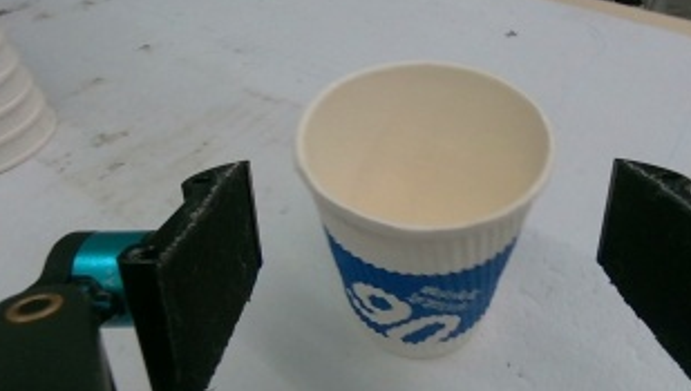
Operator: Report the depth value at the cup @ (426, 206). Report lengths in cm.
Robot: 18.8 cm
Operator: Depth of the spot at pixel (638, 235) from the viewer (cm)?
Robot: 9.2 cm
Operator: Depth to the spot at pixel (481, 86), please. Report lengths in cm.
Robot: 16.3 cm
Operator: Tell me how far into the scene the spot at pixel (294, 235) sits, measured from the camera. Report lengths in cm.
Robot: 24.2 cm
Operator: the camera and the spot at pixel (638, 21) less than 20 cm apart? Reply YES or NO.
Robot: NO
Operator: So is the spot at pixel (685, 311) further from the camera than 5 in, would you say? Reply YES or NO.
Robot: NO
